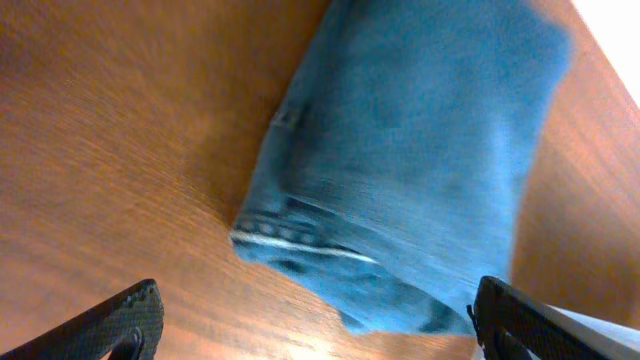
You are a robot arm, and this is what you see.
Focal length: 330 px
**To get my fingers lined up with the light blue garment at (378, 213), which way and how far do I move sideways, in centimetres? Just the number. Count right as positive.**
2.6

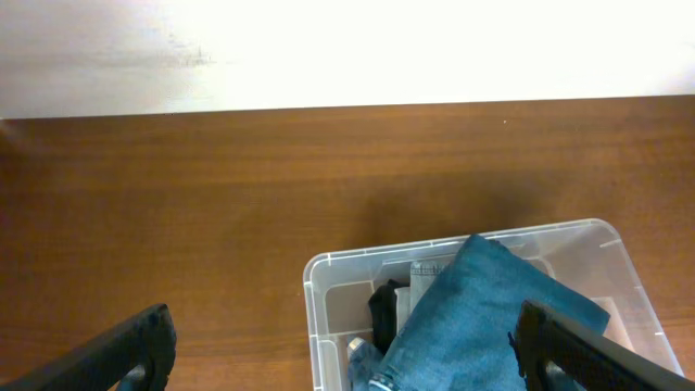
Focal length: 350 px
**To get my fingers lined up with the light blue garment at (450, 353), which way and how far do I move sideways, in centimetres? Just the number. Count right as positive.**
10.7

